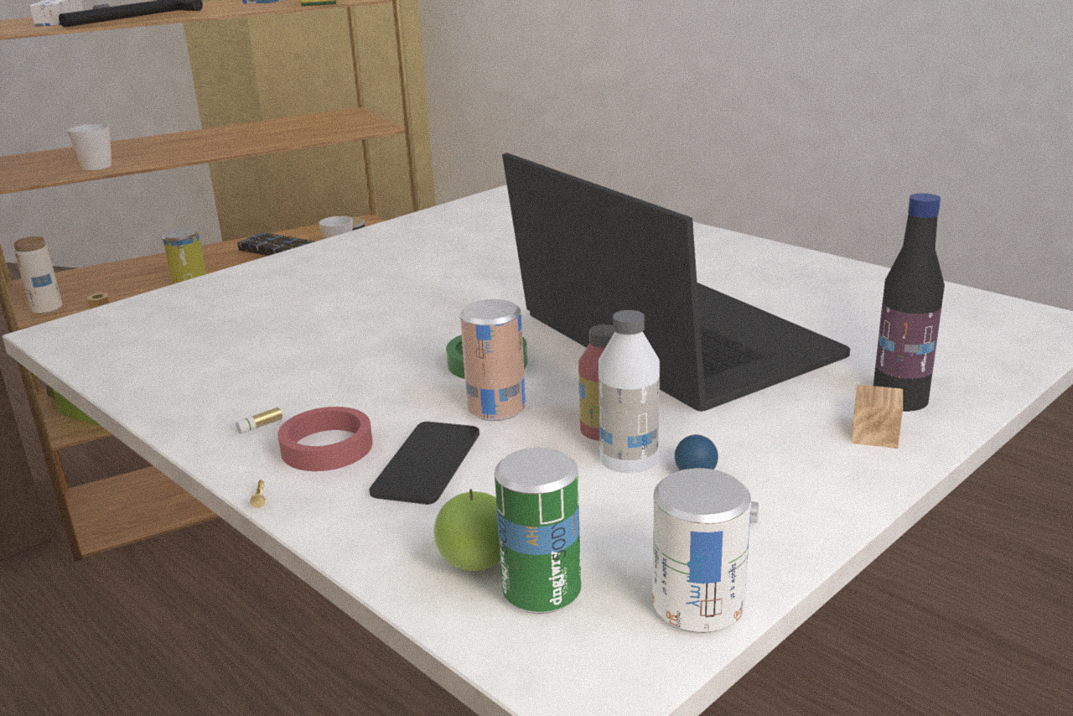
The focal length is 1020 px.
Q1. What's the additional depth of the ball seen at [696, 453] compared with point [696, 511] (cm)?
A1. 22.2

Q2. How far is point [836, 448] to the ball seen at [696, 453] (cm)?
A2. 16.7

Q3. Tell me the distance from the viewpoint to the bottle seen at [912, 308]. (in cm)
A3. 105.5

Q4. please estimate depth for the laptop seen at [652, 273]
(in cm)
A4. 109.6

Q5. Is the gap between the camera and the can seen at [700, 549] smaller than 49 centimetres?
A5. No.

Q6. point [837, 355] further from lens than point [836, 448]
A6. Yes.

